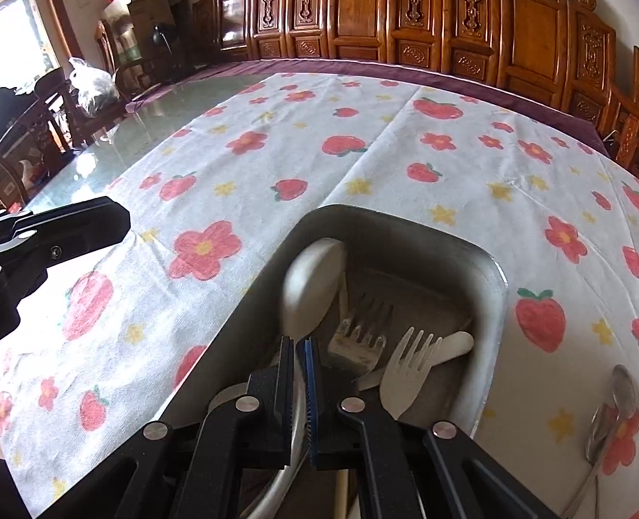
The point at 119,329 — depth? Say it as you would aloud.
Nineteen centimetres
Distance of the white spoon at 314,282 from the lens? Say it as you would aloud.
Fifteen centimetres
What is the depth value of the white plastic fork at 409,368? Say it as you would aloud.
Fifteen centimetres
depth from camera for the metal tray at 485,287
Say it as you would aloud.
Fourteen centimetres
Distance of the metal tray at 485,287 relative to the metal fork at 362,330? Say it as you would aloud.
Eight centimetres
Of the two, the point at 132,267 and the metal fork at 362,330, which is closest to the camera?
The metal fork at 362,330
